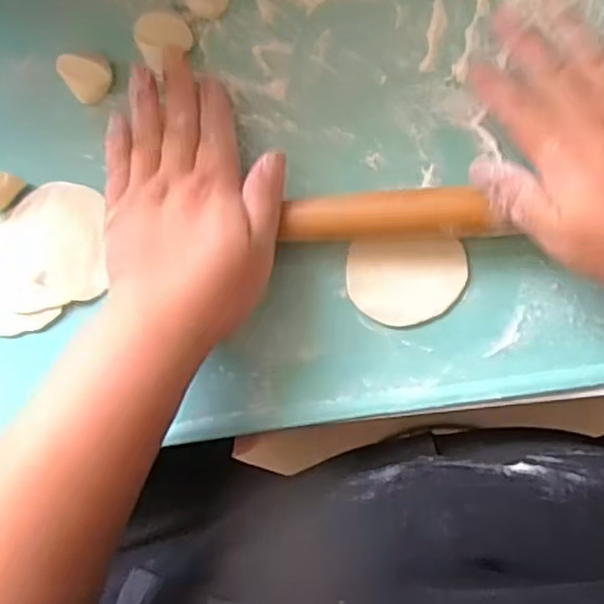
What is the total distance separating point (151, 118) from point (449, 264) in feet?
0.576

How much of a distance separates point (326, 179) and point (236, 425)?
0.144m

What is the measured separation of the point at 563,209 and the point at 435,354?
0.103 m

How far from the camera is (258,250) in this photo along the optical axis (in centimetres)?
34.3

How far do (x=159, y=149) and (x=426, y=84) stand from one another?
14.6 cm

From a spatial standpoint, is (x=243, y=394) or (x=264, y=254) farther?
(x=243, y=394)

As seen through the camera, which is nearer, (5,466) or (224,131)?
(5,466)

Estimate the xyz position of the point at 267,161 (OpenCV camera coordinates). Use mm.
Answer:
(-17, -70, 350)

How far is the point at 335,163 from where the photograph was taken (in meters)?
0.383

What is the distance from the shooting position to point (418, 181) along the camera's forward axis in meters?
0.375

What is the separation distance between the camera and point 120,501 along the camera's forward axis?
31.0cm

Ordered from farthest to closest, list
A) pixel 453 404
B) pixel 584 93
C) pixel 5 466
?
pixel 453 404, pixel 584 93, pixel 5 466

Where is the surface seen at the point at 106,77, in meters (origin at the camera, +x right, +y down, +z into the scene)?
(-0.108, -0.125, 0.396)

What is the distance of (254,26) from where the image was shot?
1.290ft

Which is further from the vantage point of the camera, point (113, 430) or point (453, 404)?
point (453, 404)

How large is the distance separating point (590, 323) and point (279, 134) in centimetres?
19.6

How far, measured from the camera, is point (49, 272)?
398 mm

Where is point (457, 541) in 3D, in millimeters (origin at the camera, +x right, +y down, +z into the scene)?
(65, 101, 285)

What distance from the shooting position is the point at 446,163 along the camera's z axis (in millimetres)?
372

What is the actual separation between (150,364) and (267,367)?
0.086 meters

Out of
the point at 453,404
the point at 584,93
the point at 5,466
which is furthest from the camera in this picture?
the point at 453,404

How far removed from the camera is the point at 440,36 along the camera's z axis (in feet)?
1.235

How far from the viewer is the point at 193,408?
386mm
